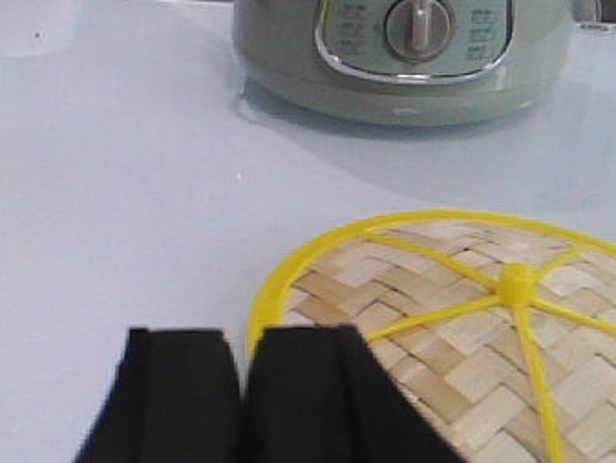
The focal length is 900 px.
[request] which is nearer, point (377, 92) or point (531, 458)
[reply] point (531, 458)
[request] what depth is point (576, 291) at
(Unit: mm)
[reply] 403
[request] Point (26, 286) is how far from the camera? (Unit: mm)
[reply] 443
